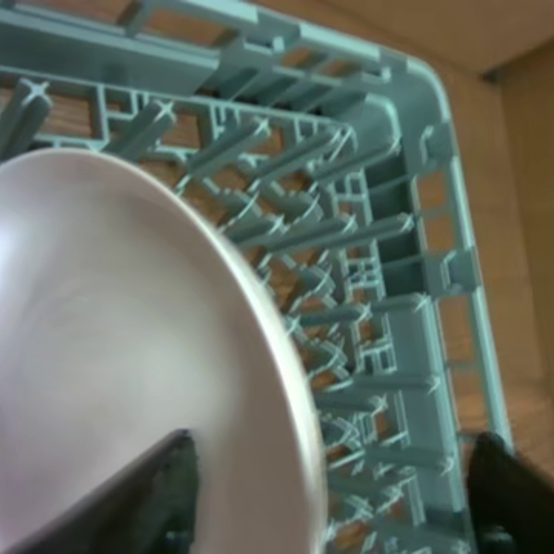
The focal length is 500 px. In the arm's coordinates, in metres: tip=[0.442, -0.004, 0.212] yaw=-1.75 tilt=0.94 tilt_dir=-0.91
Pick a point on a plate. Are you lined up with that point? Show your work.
Plate: pixel (97, 337)
Going straight down, the gripper lands at: (269, 448)
Gap right in the image: about -0.013 m
Gap up in the image: about 0.028 m
Image right, in the arm's axes = (cos(yaw), sin(yaw)) = (cos(-1.75), sin(-1.75)) = (-0.178, -0.984)
Image up, in the arm's axes = (-sin(yaw), cos(yaw)) = (0.984, -0.178)
Move = gap right * image right + gap up * image up = -0.013 * (-0.178, -0.984) + 0.028 * (0.984, -0.178) = (0.030, 0.008) m
Goal = tip + move = (0.442, -0.004) + (0.030, 0.008) = (0.472, 0.004) m
Distance to move = sqrt(0.030^2 + 0.008^2) = 0.031 m
Lined up (within 0.02 m)? 0.031 >= 0.02, so no
